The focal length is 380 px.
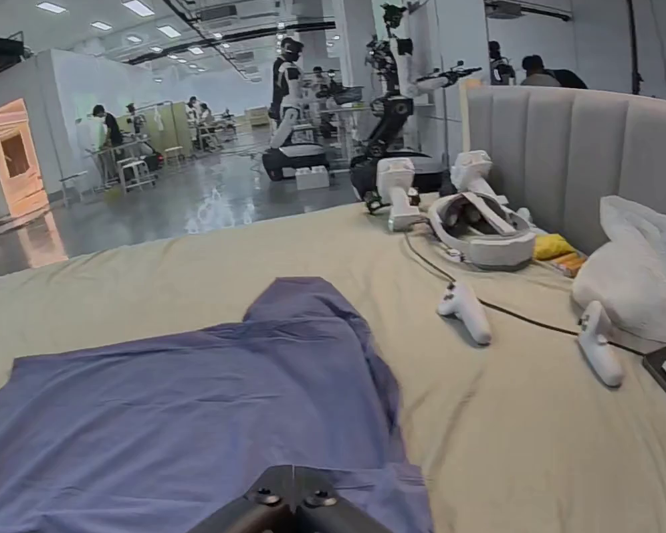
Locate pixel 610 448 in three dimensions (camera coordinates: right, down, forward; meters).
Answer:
(0.317, 0.190, 0.319)

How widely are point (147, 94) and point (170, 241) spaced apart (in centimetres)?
675.3

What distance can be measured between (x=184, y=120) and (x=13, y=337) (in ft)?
21.51

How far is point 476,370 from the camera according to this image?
0.47 meters

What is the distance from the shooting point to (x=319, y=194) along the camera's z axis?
11.249ft

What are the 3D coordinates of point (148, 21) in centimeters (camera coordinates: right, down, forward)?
(-337.4, -485.1, 580.6)

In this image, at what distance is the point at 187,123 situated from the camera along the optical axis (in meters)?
6.26

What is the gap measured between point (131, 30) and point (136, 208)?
14.727ft

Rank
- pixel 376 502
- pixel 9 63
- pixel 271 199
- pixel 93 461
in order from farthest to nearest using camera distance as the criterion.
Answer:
pixel 9 63, pixel 271 199, pixel 93 461, pixel 376 502

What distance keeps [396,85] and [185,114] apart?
4981mm

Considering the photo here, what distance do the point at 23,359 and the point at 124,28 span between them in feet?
25.84

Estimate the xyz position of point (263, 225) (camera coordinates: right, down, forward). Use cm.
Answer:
(-20.5, -12.4, 112.1)

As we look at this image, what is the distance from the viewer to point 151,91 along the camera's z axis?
6.22 meters

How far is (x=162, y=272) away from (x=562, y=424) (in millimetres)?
863

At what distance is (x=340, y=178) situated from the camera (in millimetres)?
3930

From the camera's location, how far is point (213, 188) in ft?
14.73

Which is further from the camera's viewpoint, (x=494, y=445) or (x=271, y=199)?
(x=271, y=199)

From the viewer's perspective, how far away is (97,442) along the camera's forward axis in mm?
377

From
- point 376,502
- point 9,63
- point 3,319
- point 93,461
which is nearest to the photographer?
point 376,502

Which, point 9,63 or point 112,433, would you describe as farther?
point 9,63

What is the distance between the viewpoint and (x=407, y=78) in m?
2.45

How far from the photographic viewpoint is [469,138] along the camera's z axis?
44.95 inches

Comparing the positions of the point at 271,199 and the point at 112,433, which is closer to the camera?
the point at 112,433
